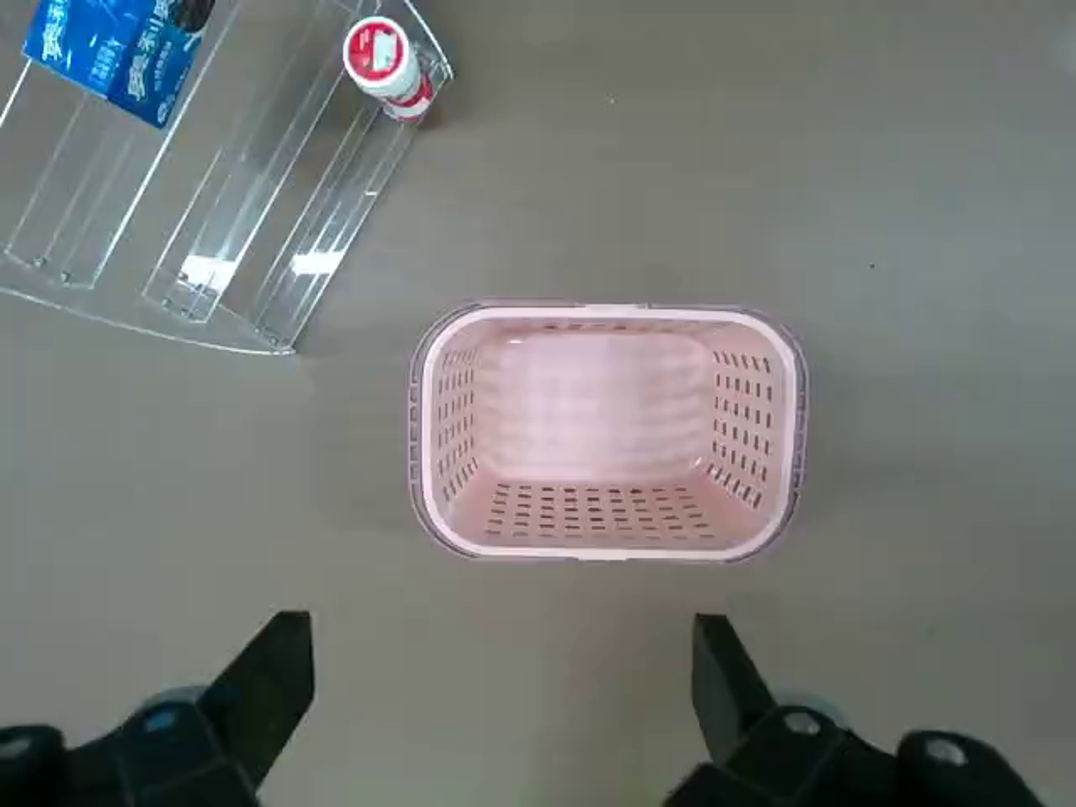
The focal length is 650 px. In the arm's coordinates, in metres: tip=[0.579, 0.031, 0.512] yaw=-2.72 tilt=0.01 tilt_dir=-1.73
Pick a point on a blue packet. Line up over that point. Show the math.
Blue packet: at (108, 51)
Where the gripper would land: (537, 405)
Offset right in the picture ≈ -0.245 m
Offset up in the picture ≈ 0.237 m
Picture right, in the arm's axes = (cos(yaw), sin(yaw)) = (cos(-2.72), sin(-2.72)) = (-0.912, -0.409)
Picture up, in the arm's axes = (-sin(yaw), cos(yaw)) = (0.409, -0.912)
Move = offset right · picture right + offset up · picture up = -0.245 · (-0.912, -0.409) + 0.237 · (0.409, -0.912) = (0.320, -0.116) m
Target = tip + move = (0.579, 0.031) + (0.320, -0.116) = (0.899, -0.085) m
Length of the move = √(0.320² + (-0.116)²) = 0.340 m
Lined up to begin with (within 0.02 m)? 0.340 ≥ 0.02, so no
